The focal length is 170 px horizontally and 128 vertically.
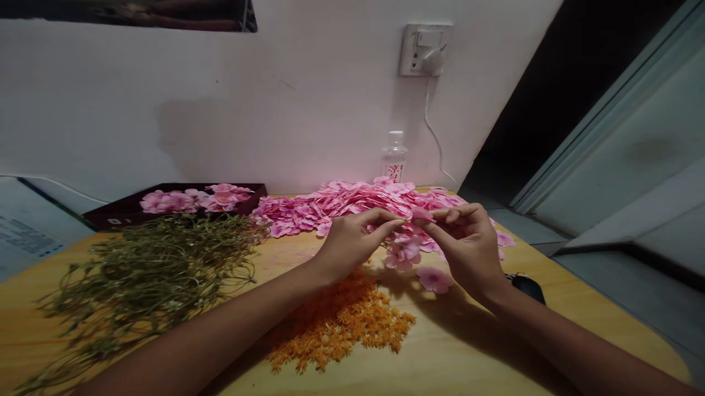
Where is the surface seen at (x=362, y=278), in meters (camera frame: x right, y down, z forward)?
(0.008, 0.160, 0.269)

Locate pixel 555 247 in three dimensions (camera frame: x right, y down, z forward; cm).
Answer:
(133.4, 42.0, 116.7)

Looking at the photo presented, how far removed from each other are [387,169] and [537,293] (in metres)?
0.373

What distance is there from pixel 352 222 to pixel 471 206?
5.04 inches

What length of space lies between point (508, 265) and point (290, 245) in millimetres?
381

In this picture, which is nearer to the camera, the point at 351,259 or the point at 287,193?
the point at 351,259

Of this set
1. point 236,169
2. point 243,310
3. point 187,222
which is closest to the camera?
point 243,310

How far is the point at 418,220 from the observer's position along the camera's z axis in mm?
206

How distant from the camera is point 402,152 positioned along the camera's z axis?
0.411m

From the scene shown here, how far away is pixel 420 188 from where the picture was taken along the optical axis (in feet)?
1.798

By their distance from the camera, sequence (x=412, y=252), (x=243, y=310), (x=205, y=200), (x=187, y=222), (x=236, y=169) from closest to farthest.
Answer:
(x=243, y=310) → (x=412, y=252) → (x=187, y=222) → (x=205, y=200) → (x=236, y=169)

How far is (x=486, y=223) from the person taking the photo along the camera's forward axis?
0.178m

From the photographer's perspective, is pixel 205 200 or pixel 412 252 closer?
pixel 412 252

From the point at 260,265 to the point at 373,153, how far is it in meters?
0.416

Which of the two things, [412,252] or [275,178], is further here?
[275,178]

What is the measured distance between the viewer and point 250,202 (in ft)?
1.350

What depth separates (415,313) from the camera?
0.737ft

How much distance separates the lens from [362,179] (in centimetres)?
51.4

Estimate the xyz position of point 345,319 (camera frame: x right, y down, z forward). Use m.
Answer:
(-0.014, 0.190, 0.208)

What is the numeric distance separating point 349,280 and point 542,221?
1697 millimetres

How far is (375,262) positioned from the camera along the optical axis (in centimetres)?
30.3

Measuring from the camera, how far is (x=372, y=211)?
7.97 inches

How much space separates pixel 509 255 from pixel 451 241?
0.218 metres
